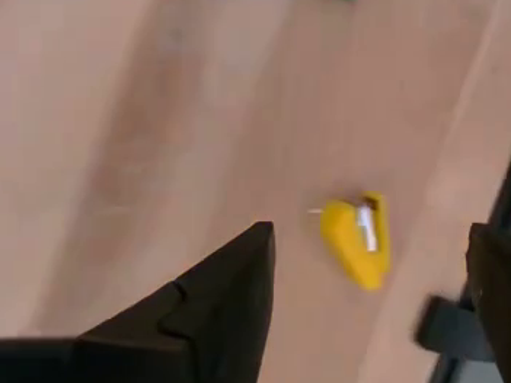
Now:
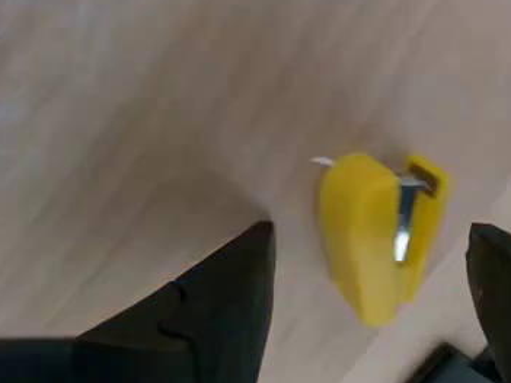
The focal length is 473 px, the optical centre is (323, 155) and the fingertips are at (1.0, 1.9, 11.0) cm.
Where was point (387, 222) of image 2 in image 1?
[357, 231]
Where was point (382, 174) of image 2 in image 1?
[347, 208]
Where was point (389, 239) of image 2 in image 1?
[361, 240]
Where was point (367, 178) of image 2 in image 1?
[340, 212]
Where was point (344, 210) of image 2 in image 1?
[331, 232]
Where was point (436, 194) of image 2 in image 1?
[378, 207]
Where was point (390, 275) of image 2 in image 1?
[370, 260]
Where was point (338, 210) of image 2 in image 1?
[328, 232]
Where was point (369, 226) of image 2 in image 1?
[347, 236]
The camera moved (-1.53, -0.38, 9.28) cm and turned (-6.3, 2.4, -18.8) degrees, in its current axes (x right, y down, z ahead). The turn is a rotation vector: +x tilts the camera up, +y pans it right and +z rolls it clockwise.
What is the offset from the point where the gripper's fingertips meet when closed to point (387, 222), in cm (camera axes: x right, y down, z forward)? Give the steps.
Same point in image 1: (357, 231)
Lens distortion: small
Without the rotation = (357, 231) rotated by (6.3, -2.4, 18.8) degrees = (320, 183)
Disparity in x = 320 − 387 = -67 px
Pixels from centre = 320 − 323 = -3 px
Depth = (focal length × move right − pixels from centre × move ahead) / disparity = (473 × (-1.53) − (-3) × 9.28) / (-67) = (-723.69 − (-27.84)) / (-67) = -695.85 / (-67) = 10.4 cm
Right of the camera = (x − centre x) × depth / focal length = (387 − 323) × 10.4 / 473 = 1.4 cm
Down from the camera = (y − centre y) × depth / focal length = (222 − 155) × 10.4 / 473 = 1.5 cm
From the fingertips = (right, down, depth) − fingertips = (1.4, 1.5, 10.4) − (1.0, 1.9, 11.0) = (0.4, -0.4, -0.6) cm
Would the fingertips close on that exact spot? yes
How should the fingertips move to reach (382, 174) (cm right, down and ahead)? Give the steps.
Same point in image 1: (347, 208)
Lens distortion: small
Without the rotation = (347, 208) rotated by (6.3, -2.4, 18.8) degrees = (318, 158)
Disparity in x = 318 − 382 = -64 px
Pixels from centre = 318 − 323 = -5 px
Depth = (focal length × move right − pixels from centre × move ahead) / disparity = (473 × (-1.53) − (-5) × 9.28) / (-64) = (-723.69 − (-46.4)) / (-64) = -677.29 / (-64) = 10.6 cm
Right of the camera = (x − centre x) × depth / focal length = (382 − 323) × 10.6 / 473 = 1.3 cm
Down from the camera = (y − centre y) × depth / focal length = (174 − 155) × 10.6 / 473 = 0.4 cm
From the fingertips = (right, down, depth) − fingertips = (1.3, 0.4, 10.6) − (1.0, 1.9, 11.0) = (0.3, -1.5, -0.4) cm
Would the fingertips close on that exact spot? maybe
